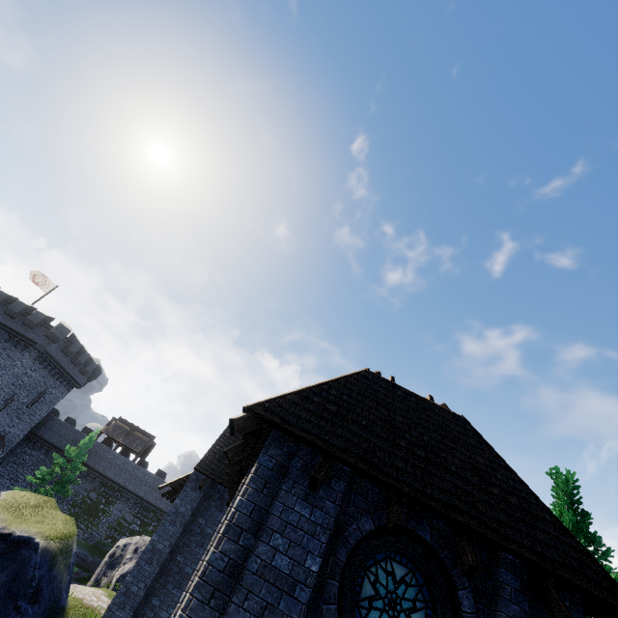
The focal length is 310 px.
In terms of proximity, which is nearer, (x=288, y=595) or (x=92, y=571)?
(x=288, y=595)

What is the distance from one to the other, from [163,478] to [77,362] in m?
19.3

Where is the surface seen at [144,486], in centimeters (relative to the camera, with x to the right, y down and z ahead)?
(-2015, 2168, 3781)

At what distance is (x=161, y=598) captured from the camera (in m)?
12.7

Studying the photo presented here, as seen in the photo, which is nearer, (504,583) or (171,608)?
(504,583)

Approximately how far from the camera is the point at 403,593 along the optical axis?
5.09 metres

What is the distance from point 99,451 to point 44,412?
7.89 m

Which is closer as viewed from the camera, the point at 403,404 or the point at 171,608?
the point at 403,404

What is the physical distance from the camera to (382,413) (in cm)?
712

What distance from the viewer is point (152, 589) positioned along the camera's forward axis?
41.9 ft

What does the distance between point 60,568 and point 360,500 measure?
4.63m

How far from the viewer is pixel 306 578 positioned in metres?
4.51

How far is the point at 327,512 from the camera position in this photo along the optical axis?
505 centimetres

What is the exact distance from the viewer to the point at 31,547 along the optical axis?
414 cm

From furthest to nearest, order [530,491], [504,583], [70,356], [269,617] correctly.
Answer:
[70,356], [530,491], [504,583], [269,617]

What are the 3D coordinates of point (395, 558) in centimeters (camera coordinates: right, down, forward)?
(150, 433, 536)

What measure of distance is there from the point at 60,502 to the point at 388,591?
153 feet

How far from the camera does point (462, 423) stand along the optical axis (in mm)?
8234

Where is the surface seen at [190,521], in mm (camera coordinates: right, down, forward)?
(-5476, 9857, 14305)

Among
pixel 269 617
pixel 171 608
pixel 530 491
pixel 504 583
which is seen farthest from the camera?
pixel 171 608

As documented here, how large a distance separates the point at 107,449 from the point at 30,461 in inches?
331

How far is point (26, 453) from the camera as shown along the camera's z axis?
37906 millimetres

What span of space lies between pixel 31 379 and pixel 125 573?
998 inches
